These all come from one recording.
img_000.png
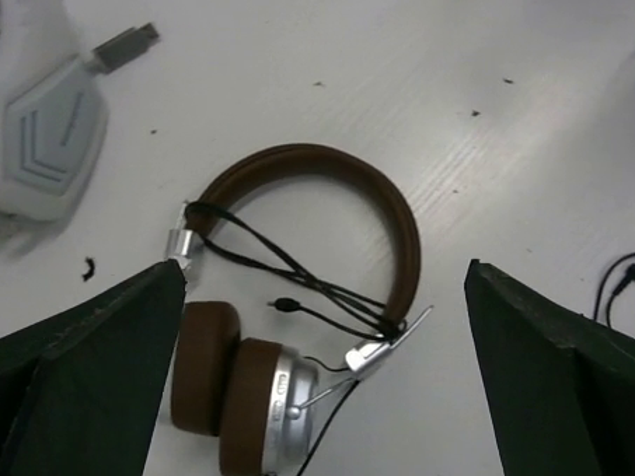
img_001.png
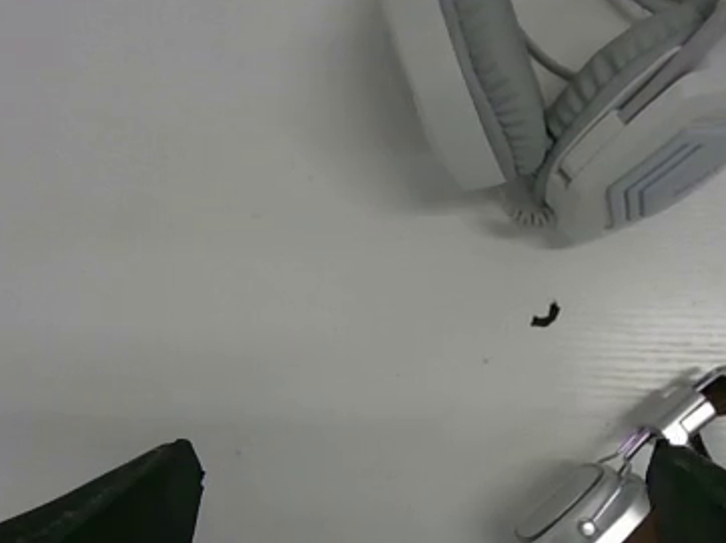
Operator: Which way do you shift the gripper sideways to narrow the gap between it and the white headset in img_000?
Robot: left
